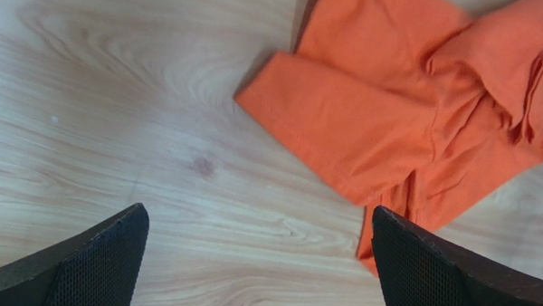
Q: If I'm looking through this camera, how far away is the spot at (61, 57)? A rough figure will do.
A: 21 cm, roughly.
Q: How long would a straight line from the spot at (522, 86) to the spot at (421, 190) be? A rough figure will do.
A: I'd say 12 cm.
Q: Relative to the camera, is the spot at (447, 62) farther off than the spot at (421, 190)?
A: No.
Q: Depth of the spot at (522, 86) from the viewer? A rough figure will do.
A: 34 cm.
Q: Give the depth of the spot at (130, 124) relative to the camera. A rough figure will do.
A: Roughly 23 cm from the viewpoint.
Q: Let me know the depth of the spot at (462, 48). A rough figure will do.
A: It's 31 cm away.
